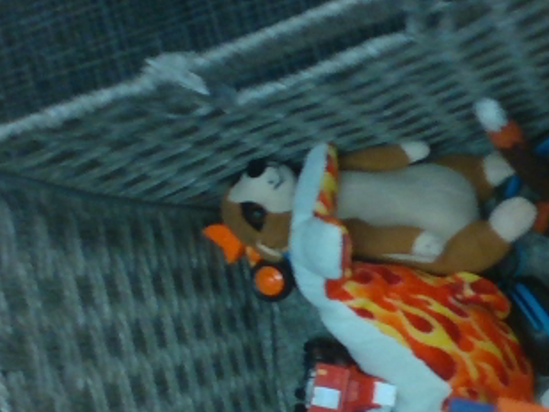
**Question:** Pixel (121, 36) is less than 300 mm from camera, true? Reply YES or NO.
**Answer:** NO

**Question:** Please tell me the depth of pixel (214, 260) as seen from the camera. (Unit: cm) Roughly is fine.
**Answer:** About 44 cm

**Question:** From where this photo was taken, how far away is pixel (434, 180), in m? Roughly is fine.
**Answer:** About 0.40 m

